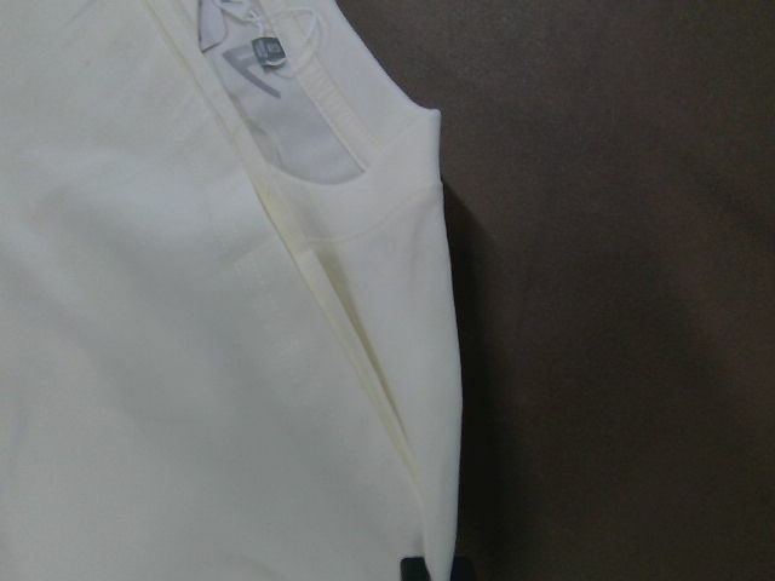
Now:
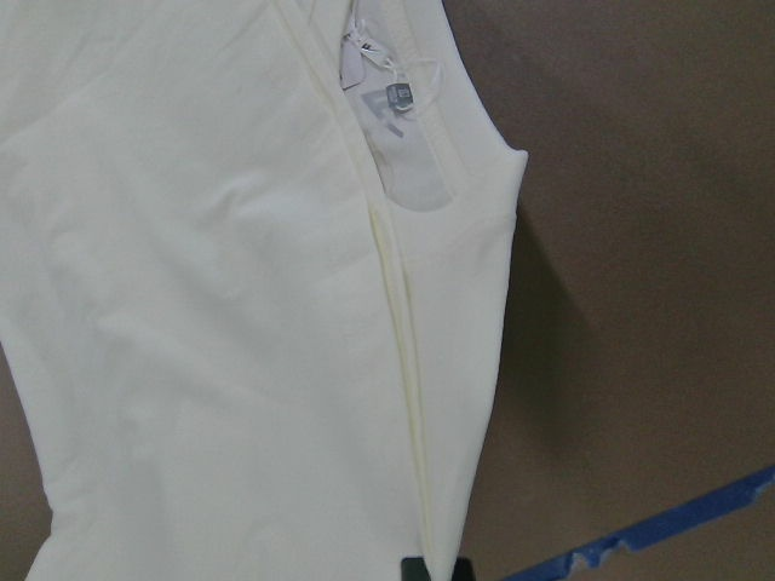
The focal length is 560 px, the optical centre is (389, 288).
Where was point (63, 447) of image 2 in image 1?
out of view
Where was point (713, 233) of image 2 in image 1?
out of view
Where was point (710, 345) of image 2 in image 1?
out of view
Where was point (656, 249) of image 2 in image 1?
out of view
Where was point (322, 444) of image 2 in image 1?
out of view
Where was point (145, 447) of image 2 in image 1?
out of view
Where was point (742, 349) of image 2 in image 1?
out of view
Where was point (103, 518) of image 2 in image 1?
out of view
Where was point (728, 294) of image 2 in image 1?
out of view
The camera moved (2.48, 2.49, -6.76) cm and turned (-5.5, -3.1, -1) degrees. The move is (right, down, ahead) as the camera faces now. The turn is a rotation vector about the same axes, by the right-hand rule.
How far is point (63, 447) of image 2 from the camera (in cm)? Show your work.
In image 1: out of view, so can't triangulate
Depth by eye ≈ 34.5 cm
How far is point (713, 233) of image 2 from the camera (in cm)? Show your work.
In image 1: out of view, so can't triangulate
Depth by eye ≈ 22.0 cm
